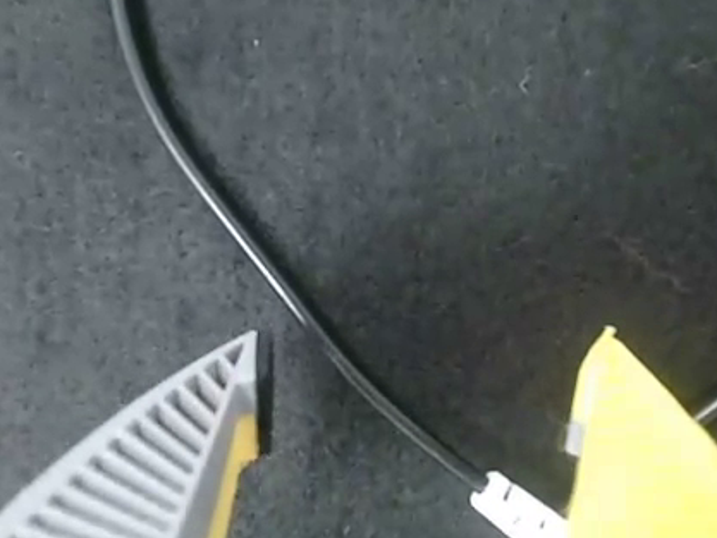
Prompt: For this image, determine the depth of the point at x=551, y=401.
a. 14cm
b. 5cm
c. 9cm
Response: a

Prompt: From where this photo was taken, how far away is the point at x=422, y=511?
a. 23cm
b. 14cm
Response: b

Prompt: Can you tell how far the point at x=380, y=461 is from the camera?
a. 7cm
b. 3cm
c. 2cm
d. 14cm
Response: d

